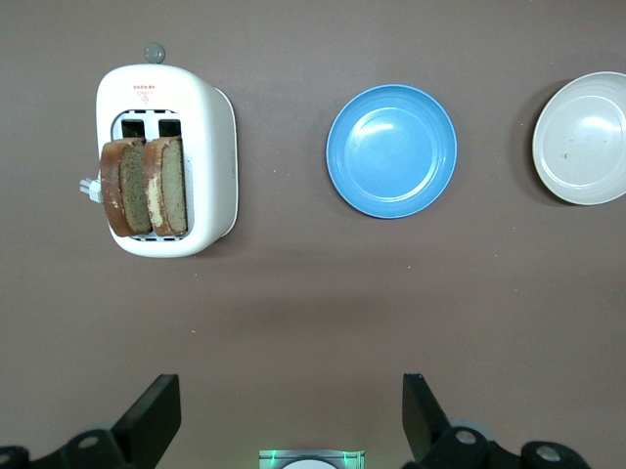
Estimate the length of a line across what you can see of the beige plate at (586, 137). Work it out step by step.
Real span ~ 19.3 cm
Opposite edges: (579, 77), (579, 204)
Span in pixels = 204 - 77 = 127 px
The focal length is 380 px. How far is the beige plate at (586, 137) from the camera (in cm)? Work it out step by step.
Depth = focal length * real span / span in pixels = 380 * 19.3 / 127 = 57.7 cm
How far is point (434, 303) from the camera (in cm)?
64.5
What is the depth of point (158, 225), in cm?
38.8
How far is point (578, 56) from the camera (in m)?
0.57
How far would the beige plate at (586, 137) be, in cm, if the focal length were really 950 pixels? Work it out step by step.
Depth = focal length * real span / span in pixels = 950 * 19.3 / 127 = 144.4 cm
